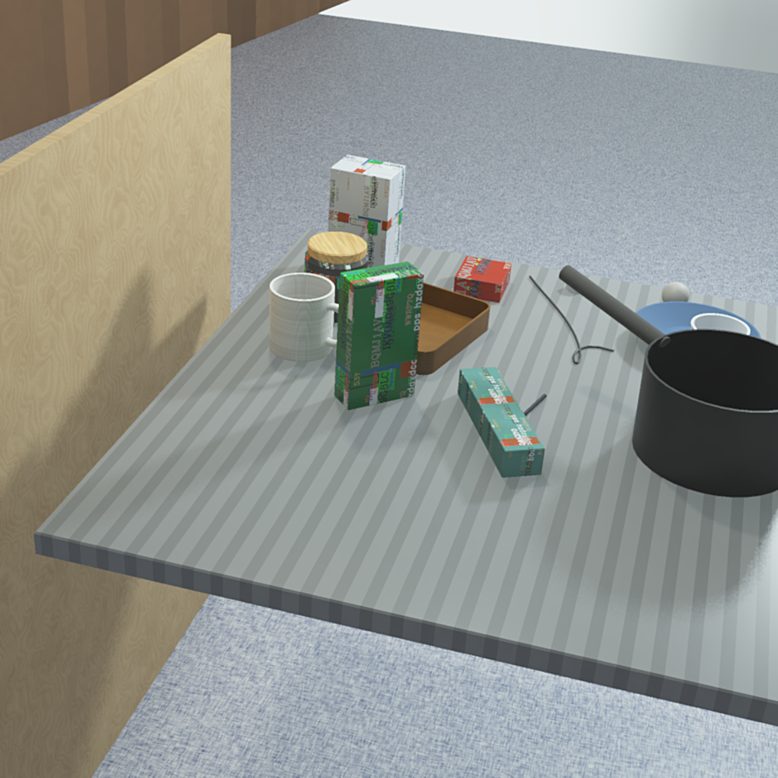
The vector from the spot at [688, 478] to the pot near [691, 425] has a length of 0.07 m.
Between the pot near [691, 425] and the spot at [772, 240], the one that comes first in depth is the pot near [691, 425].
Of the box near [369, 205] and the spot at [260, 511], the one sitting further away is the box near [369, 205].
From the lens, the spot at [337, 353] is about 1.55 m away.
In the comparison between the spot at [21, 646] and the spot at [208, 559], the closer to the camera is the spot at [208, 559].
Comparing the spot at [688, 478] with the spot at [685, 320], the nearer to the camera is the spot at [688, 478].
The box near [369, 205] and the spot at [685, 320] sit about 0.48 m from each other.
